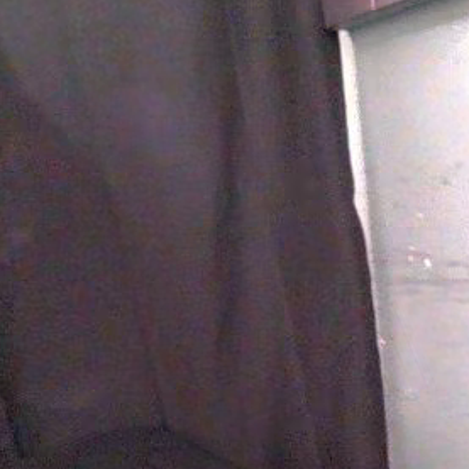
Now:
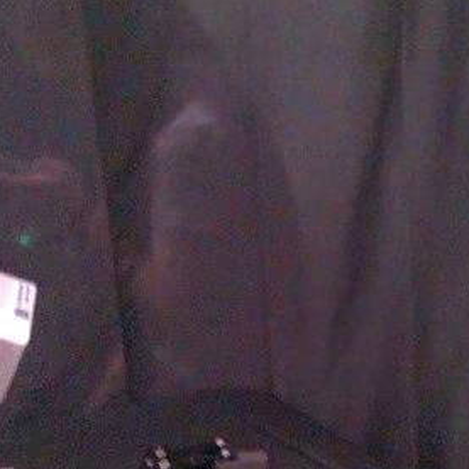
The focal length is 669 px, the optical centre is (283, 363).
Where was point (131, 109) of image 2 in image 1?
out of view
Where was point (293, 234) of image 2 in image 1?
[160, 267]
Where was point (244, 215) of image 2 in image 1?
[107, 255]
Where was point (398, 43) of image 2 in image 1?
[232, 72]
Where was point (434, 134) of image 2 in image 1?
[281, 154]
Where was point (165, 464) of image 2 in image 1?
out of view
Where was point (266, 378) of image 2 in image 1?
[157, 413]
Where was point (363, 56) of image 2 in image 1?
[199, 88]
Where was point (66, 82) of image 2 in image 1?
out of view
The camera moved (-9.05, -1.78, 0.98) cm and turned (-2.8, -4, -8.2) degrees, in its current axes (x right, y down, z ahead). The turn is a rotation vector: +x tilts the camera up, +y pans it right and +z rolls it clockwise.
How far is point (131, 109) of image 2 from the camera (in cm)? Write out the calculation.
Same point in image 1: out of view, so can't triangulate
Depth by eye ≈ 73.8 cm
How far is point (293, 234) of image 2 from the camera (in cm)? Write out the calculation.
Same point in image 1: (160, 267)
Lens distortion: small
With the camera's turn undone = (160, 267) rotated by (2.8, 4, 8.2) degrees = (224, 221)
Shift in x = 224 - 293 = -69 px
Pixels from centre = 224 - 283 = -59 px
Depth = (focal length · move right - pixels from centre · move ahead) / shift = (669 · (-9.05) - (-59) · 0.98) / (-69) = (-6054.45 - (-57.82)) / (-69) = -5996.63 / (-69) = 86.9 cm
